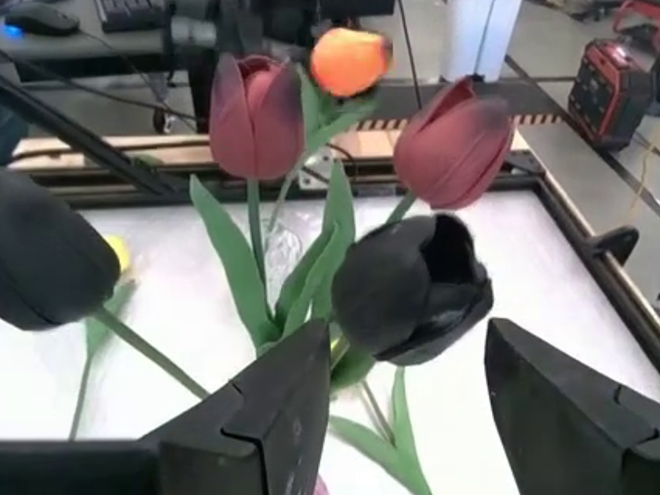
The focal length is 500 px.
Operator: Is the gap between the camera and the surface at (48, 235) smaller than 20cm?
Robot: yes
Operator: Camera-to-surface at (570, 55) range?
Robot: 344.0cm
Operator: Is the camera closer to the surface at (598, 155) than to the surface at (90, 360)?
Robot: no
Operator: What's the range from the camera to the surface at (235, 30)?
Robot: 39.3cm
